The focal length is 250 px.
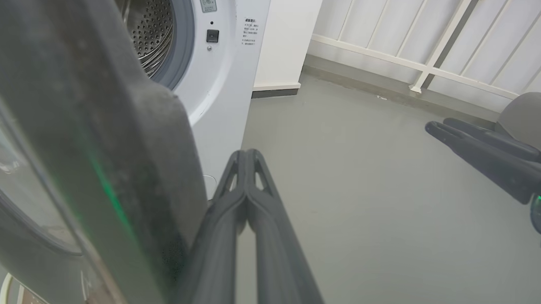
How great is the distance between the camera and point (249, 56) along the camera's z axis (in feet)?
1.584

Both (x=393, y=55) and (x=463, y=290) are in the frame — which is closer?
(x=463, y=290)

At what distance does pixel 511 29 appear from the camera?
149.7cm

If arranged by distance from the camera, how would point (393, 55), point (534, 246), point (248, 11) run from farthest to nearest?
point (393, 55) → point (534, 246) → point (248, 11)

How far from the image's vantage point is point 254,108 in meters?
1.244

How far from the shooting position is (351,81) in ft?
5.881

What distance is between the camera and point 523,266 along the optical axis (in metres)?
0.824

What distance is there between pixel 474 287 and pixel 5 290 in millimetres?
1059

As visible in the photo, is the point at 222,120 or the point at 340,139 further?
the point at 340,139

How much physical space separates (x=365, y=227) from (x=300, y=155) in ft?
1.174

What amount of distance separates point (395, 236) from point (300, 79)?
3.756ft

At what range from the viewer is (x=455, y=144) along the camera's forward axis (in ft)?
0.808

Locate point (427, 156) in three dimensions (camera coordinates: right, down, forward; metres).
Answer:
(0.748, 0.023, 1.232)

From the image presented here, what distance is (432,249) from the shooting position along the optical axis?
2.642 feet

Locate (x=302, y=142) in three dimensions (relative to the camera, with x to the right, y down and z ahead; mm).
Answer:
(138, -41, 1109)

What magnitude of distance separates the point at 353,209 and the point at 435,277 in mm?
282

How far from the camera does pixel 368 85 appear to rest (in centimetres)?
178.1

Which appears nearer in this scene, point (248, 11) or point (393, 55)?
point (248, 11)

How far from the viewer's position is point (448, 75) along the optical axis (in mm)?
1742

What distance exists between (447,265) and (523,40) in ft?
5.332

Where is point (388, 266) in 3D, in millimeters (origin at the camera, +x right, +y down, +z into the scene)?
(329, 319, 728)

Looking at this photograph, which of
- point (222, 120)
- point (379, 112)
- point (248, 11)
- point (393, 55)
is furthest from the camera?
point (393, 55)

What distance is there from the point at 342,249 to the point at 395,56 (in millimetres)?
1602
